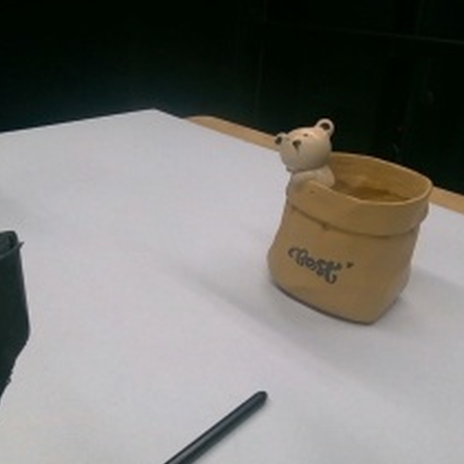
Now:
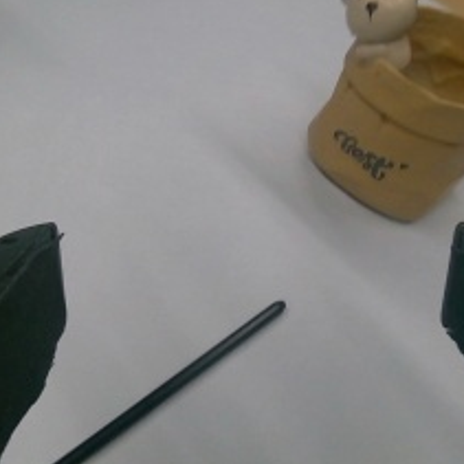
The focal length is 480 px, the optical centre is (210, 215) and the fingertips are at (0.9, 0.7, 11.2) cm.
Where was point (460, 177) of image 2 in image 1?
[401, 275]
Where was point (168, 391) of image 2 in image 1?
out of view
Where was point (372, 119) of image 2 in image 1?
[316, 230]
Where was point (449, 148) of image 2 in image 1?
[382, 241]
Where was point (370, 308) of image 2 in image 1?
[350, 394]
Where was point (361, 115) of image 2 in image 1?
[306, 229]
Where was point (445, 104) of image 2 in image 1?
[367, 203]
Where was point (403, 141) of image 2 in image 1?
[344, 242]
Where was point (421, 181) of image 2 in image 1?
[368, 277]
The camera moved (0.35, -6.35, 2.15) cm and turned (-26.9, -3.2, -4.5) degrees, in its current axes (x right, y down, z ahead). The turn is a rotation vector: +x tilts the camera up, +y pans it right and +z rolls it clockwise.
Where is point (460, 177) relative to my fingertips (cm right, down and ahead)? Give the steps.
Same point in image 1: (401, 275)
Lens distortion: small
Corrected for the turn = (401, 275) rotated by (26.9, 3.2, 4.5) degrees = (447, 59)
Disparity in y = 59 - 177 = -118 px
Pixels from centre = 59 - 215 = -156 px
Depth = (focal length * move down - pixels from centre * move ahead) / disparity = (480 * (-6.35) - (-156) * 2.15) / (-118) = (-3048 - (-335.4)) / (-118) = -2712.6 / (-118) = 23.0 cm
Right of the camera ~ 12.1 cm
Down from the camera ~ -1.9 cm
Offset = (right, down, depth) - fingertips = (12.1, -1.9, 23.0) - (0.9, 0.7, 11.2) = (11.2, -2.6, 11.8) cm
Is that point where the fingertips would close? no
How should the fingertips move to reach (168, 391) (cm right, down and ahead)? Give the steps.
Same point in image 1: out of view, so can't triangulate
Estimated depth ~ 18.8 cm
Right of the camera = (x - centre x) * depth / focal length = (168 - 210) * 18.8 / 480 = -1.6 cm
Down from the camera = (y - centre y) * depth / focal length = (391 - 215) * 18.8 / 480 = 6.9 cm
Offset = (right, down, depth) - fingertips = (-1.6, 6.9, 18.8) - (0.9, 0.7, 11.2) = (-2.5, 6.2, 7.6) cm
Is that point where the fingertips would close? no
